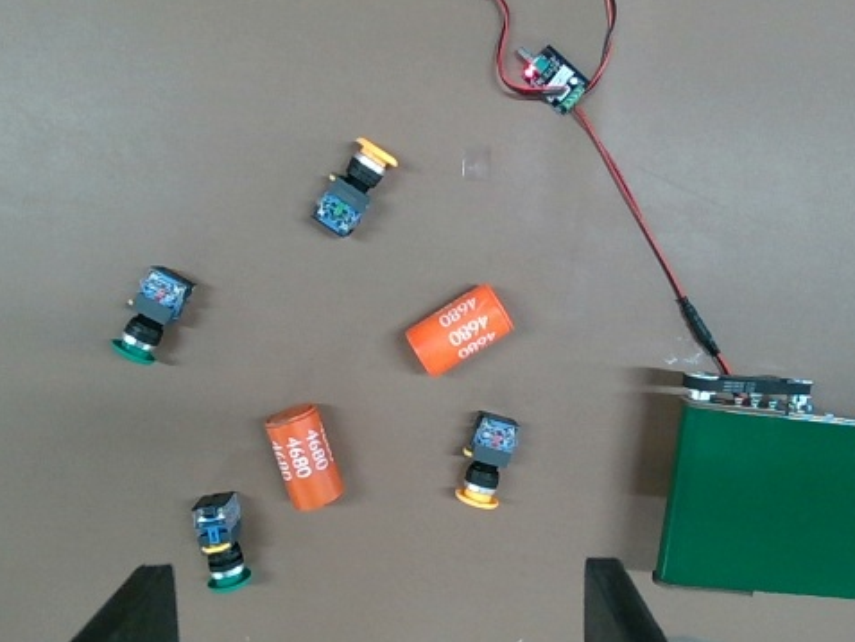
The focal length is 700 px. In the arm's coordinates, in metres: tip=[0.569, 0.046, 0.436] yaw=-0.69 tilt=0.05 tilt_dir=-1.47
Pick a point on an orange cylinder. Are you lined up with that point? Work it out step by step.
Orange cylinder: pixel (472, 323)
Spot straight below the gripper: (399, 324)
Offset right in the picture: about 0.059 m
Offset up in the picture: about 0.005 m
Picture right, in the arm's axes = (cos(yaw), sin(yaw)) = (cos(-0.69), sin(-0.69)) = (0.771, -0.637)
Picture up, in the arm's axes = (-sin(yaw), cos(yaw)) = (0.637, 0.771)
Move = offset right * picture right + offset up * picture up = 0.059 * (0.771, -0.637) + 0.005 * (0.637, 0.771) = (0.049, -0.034) m
New position = tip + move = (0.569, 0.046) + (0.049, -0.034) = (0.618, 0.012) m
Length of the move = sqrt(0.049^2 + (-0.034)^2) = 0.060 m
Lined up (within 0.02 m)? 0.060 >= 0.02, so no
